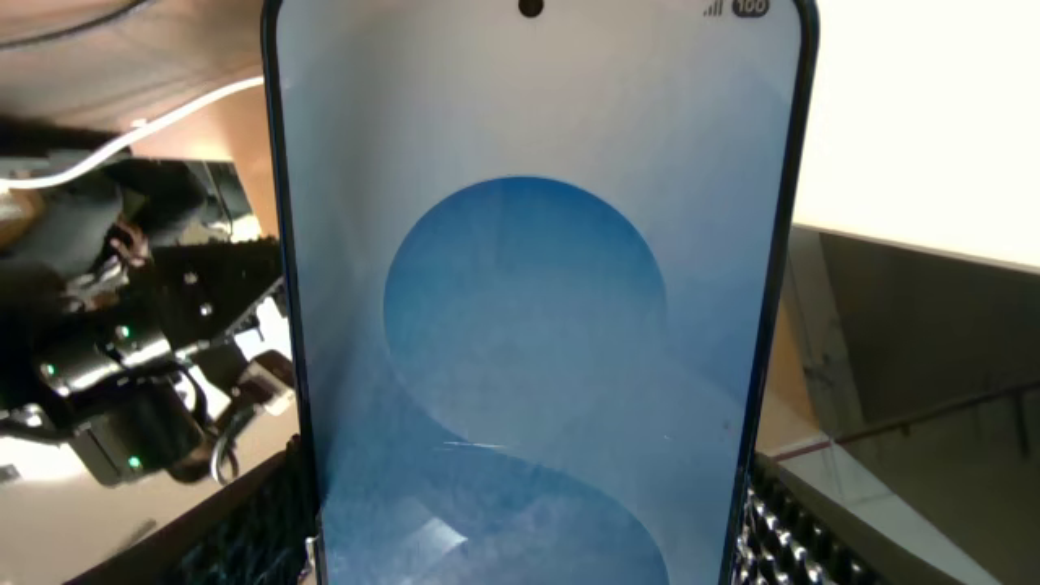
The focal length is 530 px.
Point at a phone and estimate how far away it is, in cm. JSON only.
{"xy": [540, 148], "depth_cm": 7.4}
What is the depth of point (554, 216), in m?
0.076
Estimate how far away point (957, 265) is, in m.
0.603
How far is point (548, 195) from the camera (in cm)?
7.6
